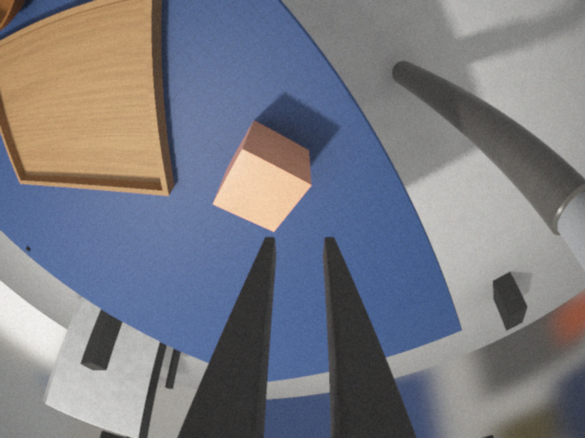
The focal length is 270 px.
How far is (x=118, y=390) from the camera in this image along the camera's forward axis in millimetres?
1209

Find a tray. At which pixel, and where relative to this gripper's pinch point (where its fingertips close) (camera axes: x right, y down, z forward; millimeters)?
[88, 99], offset (-174, -112, 38)

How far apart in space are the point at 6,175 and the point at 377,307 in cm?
56.4

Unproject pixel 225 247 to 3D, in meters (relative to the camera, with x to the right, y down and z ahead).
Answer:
(-0.072, 0.031, 0.278)

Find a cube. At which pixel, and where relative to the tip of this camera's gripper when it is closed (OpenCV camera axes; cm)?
[264,177], offset (-2.0, -3.8, 4.0)

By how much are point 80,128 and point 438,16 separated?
39.27 inches

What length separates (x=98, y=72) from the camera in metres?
0.146

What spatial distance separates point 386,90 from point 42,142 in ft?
3.076

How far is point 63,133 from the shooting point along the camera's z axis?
6.97 inches

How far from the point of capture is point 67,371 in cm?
99.0

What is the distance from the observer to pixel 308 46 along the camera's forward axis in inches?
5.84

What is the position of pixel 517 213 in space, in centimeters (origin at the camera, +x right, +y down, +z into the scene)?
(131.6, -3.5, 116.2)

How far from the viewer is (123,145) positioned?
0.191 metres

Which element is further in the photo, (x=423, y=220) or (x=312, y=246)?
(x=423, y=220)

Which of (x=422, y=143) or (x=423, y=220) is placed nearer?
(x=422, y=143)

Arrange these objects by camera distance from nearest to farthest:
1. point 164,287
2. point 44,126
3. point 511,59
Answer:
point 44,126
point 164,287
point 511,59

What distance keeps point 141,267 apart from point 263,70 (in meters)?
0.289

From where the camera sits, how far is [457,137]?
907 millimetres

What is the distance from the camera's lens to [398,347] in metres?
0.486
